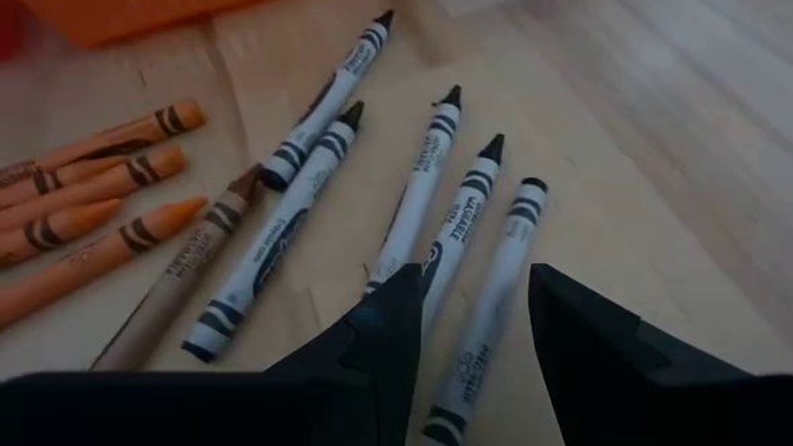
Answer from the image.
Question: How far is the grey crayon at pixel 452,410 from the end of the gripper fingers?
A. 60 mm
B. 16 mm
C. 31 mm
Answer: C.

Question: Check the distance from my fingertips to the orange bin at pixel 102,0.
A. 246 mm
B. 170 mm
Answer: B.

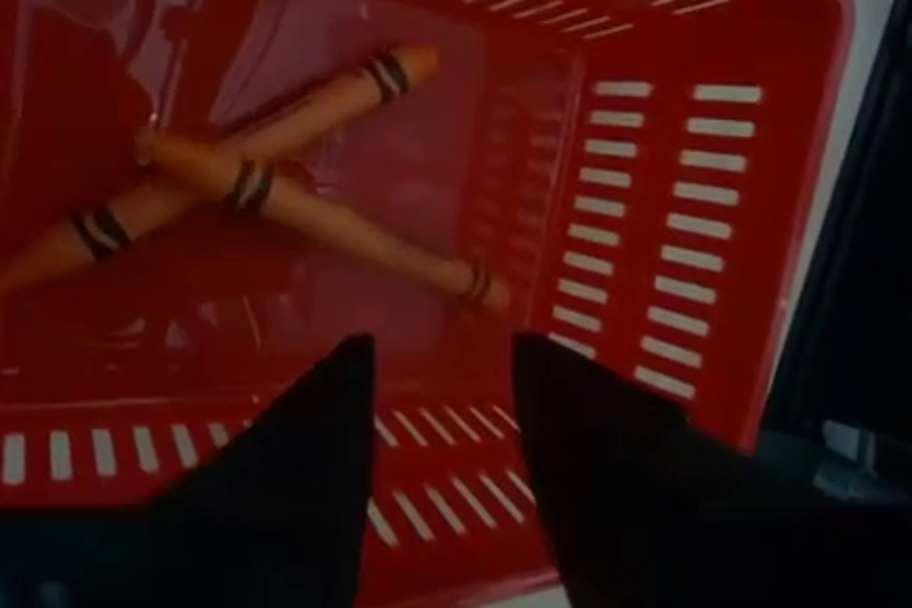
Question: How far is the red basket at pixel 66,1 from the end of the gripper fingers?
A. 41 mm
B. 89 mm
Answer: B.

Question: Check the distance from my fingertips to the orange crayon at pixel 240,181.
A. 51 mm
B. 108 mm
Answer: A.

